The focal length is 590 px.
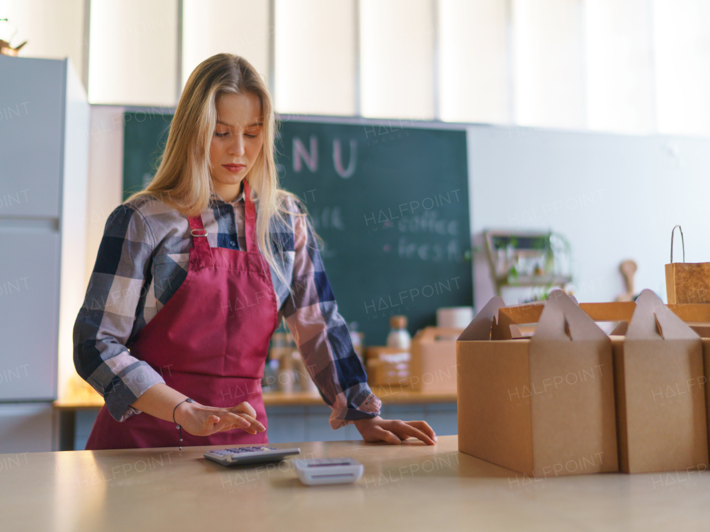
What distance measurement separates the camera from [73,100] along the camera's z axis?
2203 mm

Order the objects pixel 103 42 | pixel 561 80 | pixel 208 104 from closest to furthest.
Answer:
pixel 208 104
pixel 103 42
pixel 561 80

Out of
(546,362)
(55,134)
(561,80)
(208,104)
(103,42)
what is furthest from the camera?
(561,80)

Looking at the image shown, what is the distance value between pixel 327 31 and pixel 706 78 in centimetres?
212

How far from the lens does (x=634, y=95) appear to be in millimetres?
3178

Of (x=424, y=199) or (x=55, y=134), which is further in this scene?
(x=424, y=199)

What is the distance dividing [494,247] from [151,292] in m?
2.01

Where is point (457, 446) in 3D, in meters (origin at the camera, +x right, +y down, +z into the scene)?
(0.15, 0.27, 0.88)

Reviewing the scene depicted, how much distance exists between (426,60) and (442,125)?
1.10 ft

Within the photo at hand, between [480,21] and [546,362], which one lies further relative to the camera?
[480,21]

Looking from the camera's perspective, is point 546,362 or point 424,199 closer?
point 546,362

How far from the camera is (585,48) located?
3.14 meters

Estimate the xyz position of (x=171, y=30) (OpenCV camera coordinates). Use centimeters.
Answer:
(-83, -107, 268)

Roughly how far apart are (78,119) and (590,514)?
2.34 metres

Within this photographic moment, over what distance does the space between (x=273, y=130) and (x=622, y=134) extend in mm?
2428

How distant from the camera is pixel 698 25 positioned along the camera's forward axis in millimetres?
3264

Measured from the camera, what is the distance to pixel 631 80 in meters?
3.18

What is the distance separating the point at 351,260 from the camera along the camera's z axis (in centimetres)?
271

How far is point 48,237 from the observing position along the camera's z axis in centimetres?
202

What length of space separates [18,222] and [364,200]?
1401 mm

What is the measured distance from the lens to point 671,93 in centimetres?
322

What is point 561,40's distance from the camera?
3104mm

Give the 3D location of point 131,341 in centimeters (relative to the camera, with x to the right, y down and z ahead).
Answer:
(-42, 14, 112)
